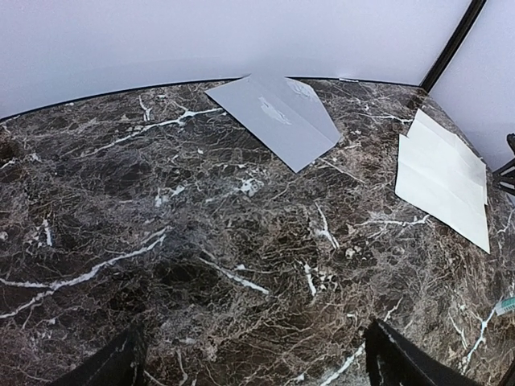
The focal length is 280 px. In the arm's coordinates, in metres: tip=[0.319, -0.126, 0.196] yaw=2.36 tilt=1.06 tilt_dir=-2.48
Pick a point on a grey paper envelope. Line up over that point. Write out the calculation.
Grey paper envelope: at (282, 110)
Going straight down, the gripper lands at: (215, 357)
Gap right in the image: about 0.089 m
Gap up in the image: about 0.382 m
Image right, in the arm's axes = (cos(yaw), sin(yaw)) = (cos(2.36), sin(2.36)) = (-0.710, 0.704)
Image up, in the arm's axes = (-sin(yaw), cos(yaw)) = (-0.704, -0.710)
Move = gap right * image right + gap up * image up = 0.089 * (-0.710, 0.704) + 0.382 * (-0.704, -0.710) = (-0.332, -0.209) m
Target = tip + move = (0.319, -0.126) + (-0.332, -0.209) = (-0.013, -0.335) m
Length of the move = sqrt((-0.332)^2 + (-0.209)^2) = 0.392 m
Lined up already (within 0.02 m)? 0.392 >= 0.02, so no
